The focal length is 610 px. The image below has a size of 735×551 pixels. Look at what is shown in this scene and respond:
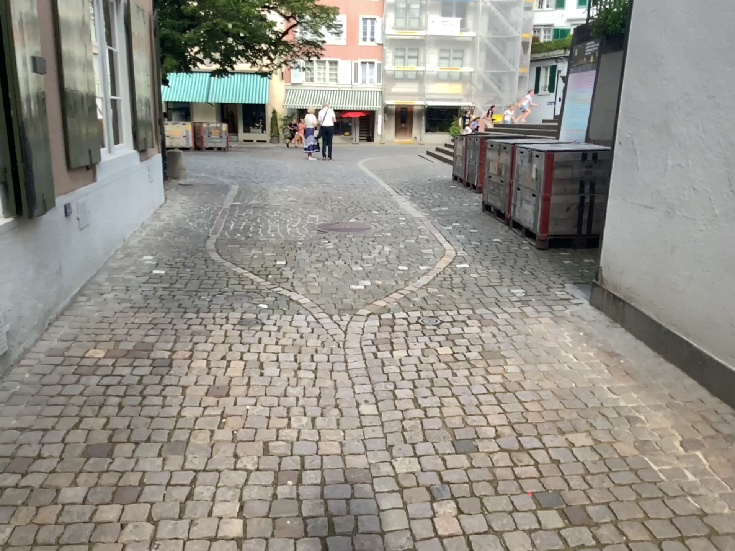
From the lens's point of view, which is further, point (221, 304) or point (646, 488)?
point (221, 304)

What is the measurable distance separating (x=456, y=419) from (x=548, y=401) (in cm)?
49

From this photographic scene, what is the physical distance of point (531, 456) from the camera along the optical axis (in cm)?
251

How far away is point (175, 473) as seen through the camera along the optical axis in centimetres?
235

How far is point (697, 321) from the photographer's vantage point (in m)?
3.11

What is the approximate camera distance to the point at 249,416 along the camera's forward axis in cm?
280

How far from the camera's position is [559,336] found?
3723 millimetres

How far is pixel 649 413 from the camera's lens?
284 cm

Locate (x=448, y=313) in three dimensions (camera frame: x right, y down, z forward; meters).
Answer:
(0.59, 0.25, 4.12)

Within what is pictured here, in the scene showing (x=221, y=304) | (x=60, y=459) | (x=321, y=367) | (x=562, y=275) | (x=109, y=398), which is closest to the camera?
(x=60, y=459)

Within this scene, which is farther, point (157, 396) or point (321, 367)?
point (321, 367)

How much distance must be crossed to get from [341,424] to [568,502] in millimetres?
1016

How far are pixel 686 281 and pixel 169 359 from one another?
280 cm

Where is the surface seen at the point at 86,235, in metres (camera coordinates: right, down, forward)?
(-1.96, -0.29, 4.33)

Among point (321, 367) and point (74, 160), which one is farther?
point (74, 160)

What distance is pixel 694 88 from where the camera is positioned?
314cm

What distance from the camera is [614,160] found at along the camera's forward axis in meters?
3.91

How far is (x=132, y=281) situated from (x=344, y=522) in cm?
302

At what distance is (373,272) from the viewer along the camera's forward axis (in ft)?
16.3

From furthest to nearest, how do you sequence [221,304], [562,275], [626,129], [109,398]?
[562,275]
[221,304]
[626,129]
[109,398]

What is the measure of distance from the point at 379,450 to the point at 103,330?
201 centimetres

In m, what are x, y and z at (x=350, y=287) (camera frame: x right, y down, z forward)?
(-0.08, 0.09, 4.66)

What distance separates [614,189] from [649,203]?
0.35 meters
